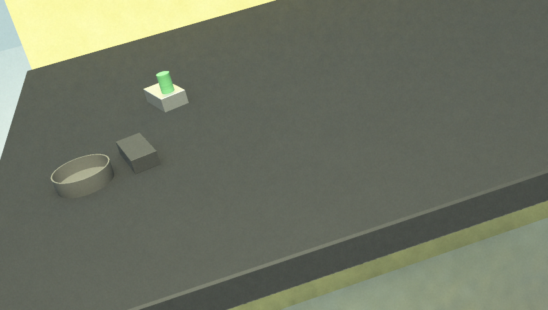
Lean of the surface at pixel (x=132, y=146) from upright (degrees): 90°
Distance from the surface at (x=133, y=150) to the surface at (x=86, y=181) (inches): 2.6 inches
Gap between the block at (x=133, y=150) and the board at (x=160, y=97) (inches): 3.7 inches
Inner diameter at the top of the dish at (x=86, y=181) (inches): 2.4 inches
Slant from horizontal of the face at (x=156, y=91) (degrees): 1°
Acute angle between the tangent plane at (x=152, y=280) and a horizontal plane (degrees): 0°
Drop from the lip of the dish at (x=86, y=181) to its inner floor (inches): 0.6 inches
